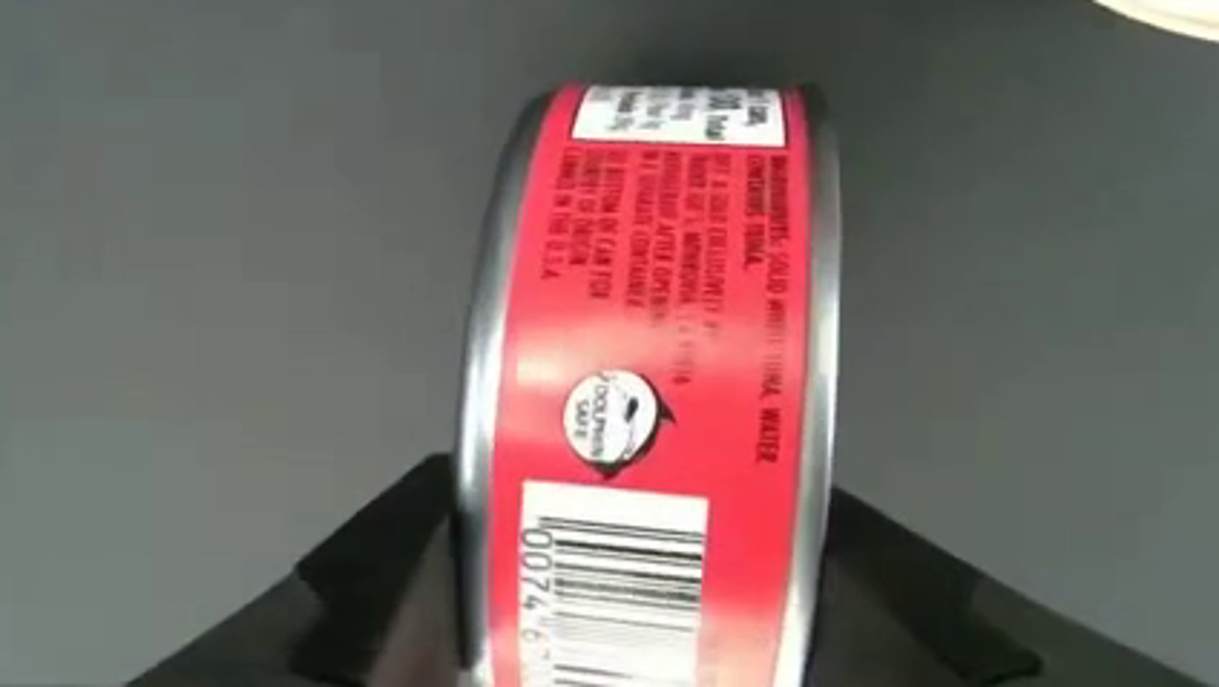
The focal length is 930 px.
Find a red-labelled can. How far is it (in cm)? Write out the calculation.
Location: (651, 398)
Edge pixels: (460, 416), (830, 435)
Apparent span = √((830 − 460)² + (435 − 416)²) = 370 px
True span ≈ 3.3 cm
Distance = focal length × true span / apparent span = 930 × 3.3 / 370 = 8.3 cm
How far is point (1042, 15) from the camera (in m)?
0.129
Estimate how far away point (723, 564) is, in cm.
8.1
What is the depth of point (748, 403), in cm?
8.0
